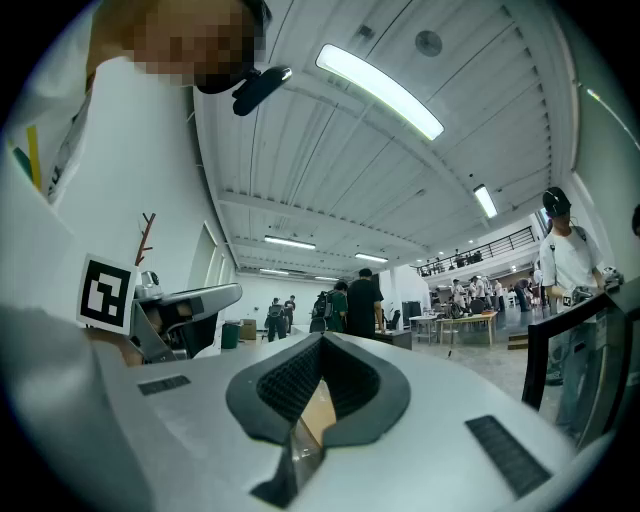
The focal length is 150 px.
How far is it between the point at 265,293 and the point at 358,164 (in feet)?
15.815

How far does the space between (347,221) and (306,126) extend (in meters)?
1.945

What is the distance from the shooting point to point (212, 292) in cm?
15.0

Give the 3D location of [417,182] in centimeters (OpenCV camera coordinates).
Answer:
(142.0, -108.7, 187.2)

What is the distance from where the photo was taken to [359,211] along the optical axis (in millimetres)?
2656

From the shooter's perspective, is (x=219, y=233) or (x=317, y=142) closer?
(x=317, y=142)

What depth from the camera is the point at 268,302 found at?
4997mm

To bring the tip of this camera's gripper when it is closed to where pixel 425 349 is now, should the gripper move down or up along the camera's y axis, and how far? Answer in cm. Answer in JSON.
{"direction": "down", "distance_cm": 217.9}

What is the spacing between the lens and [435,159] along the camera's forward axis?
1.324m

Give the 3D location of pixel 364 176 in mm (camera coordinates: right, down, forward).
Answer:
(596, -1097, 1891)

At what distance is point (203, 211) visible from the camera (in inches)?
79.93

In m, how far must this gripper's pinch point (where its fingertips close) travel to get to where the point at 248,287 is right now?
5.579

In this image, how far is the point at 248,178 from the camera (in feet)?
6.326

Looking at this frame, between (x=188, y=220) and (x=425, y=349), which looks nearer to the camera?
(x=188, y=220)

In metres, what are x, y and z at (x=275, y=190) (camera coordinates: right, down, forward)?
(-0.713, -1.026, 2.192)

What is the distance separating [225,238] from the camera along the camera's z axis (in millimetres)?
3650

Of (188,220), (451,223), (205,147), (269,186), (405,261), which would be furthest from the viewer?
(405,261)

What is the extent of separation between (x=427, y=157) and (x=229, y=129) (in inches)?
88.06

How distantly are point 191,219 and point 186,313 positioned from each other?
2.366 metres

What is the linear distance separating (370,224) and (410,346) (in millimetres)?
2371

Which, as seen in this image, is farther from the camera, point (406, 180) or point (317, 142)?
point (406, 180)

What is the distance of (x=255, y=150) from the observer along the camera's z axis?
59.61 inches

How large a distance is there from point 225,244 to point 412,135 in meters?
4.607

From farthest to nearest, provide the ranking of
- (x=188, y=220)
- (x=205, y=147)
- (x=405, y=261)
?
(x=405, y=261)
(x=188, y=220)
(x=205, y=147)

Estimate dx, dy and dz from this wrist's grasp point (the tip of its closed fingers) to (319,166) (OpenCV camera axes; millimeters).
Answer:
(-15, -1208, 1667)

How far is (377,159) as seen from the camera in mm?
1612

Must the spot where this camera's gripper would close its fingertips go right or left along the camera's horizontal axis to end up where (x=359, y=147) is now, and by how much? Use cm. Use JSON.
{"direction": "right", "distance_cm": 44.8}
